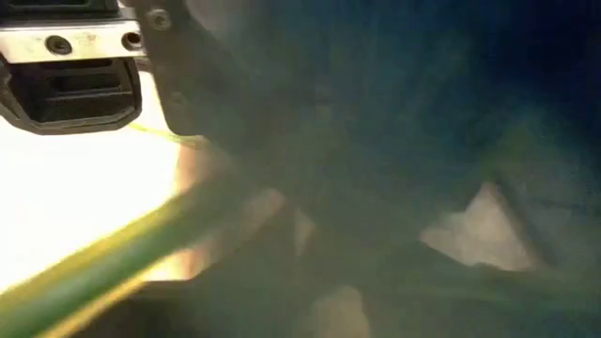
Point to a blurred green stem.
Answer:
(103, 268)

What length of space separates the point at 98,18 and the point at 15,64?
2.9 cm

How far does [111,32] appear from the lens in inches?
3.54

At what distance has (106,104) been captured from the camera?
11.1 centimetres

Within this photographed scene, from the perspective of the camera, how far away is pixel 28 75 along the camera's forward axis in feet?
0.321

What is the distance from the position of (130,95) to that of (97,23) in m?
0.029

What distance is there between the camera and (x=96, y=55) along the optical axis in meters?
0.095

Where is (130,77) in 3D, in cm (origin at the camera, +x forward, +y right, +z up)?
(11.0, -6.1, 3.2)

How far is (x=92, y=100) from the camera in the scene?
111 millimetres

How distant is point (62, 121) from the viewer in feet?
0.344

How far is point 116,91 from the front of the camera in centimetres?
11.3

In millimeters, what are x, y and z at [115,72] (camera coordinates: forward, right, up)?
(108, -65, 33)

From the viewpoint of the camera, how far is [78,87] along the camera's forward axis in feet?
0.356
